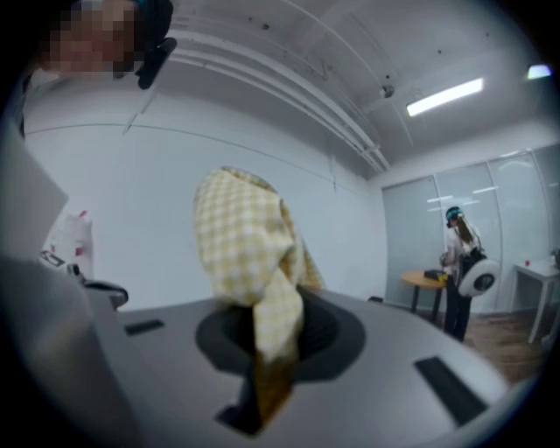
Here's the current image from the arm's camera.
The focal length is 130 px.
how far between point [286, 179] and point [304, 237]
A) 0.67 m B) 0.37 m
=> A) 0.67 m
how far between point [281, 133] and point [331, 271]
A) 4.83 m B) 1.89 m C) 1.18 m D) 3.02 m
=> B) 1.89 m
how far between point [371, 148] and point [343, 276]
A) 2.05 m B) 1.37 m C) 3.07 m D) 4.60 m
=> A) 2.05 m
